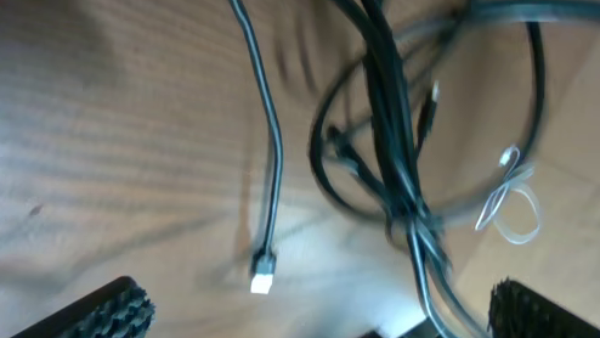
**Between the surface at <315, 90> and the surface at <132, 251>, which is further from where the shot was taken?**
the surface at <315, 90>

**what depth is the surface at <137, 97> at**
approximately 153 millimeters

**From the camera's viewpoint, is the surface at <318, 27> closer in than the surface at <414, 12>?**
yes

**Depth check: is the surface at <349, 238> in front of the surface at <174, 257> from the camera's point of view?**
no

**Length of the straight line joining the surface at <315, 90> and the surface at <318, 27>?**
approximately 36 millimeters

